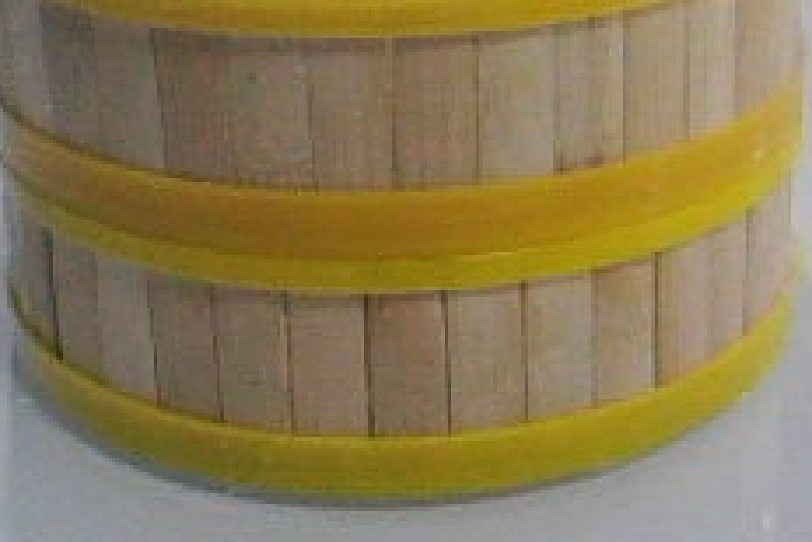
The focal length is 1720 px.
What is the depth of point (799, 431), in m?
0.433
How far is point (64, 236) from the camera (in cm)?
40.9
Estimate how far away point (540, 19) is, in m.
0.366
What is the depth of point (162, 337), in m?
0.400
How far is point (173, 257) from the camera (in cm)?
38.8
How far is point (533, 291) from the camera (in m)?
0.388
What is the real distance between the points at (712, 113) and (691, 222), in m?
0.026
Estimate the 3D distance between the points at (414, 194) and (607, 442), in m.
0.081
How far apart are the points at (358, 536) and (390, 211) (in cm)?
7.8
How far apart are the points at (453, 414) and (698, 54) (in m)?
0.099
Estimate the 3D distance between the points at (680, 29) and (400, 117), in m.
0.067
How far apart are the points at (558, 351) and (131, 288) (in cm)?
10.0
